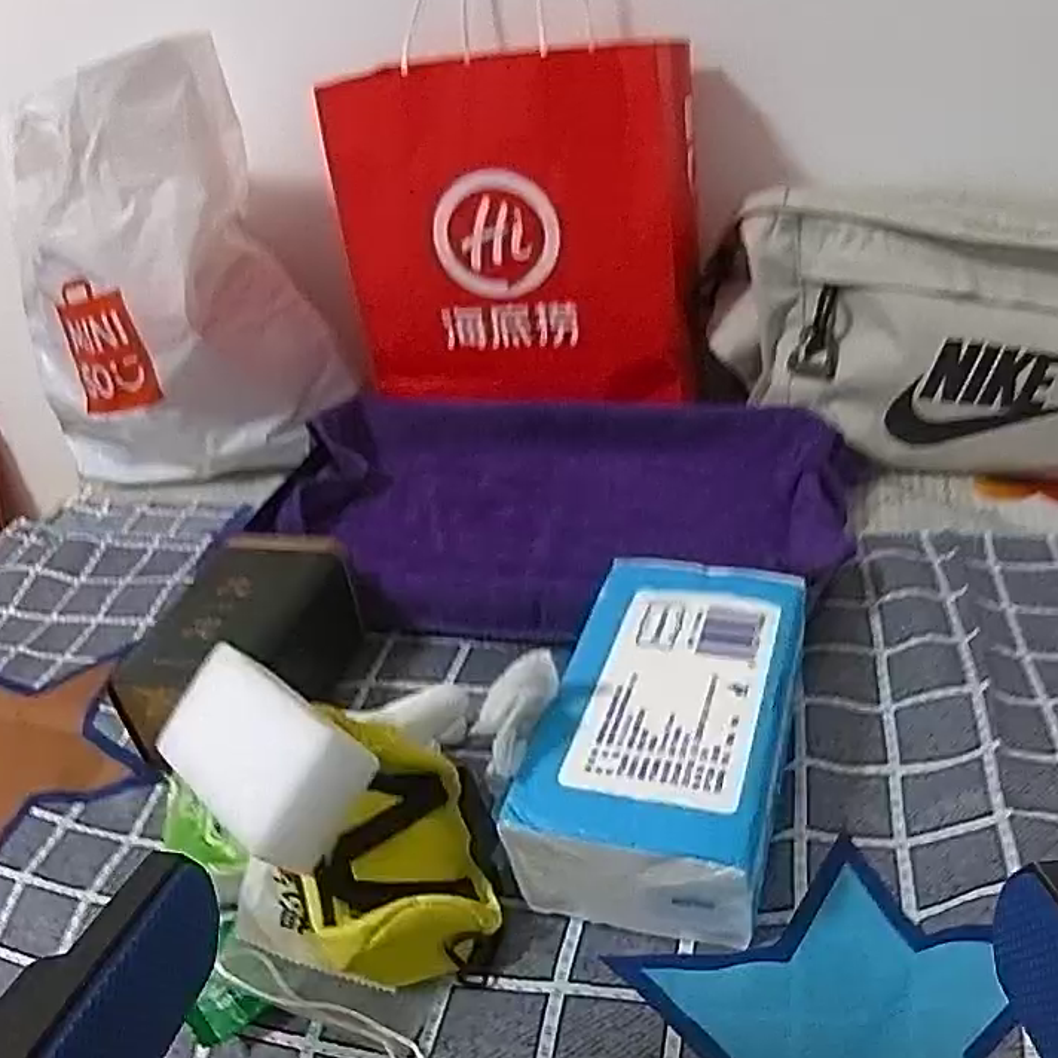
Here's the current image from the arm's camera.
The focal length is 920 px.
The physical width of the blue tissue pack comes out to 3.6 inches.
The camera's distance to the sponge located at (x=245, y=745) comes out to 11.4 inches.
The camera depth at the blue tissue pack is 11.9 inches.
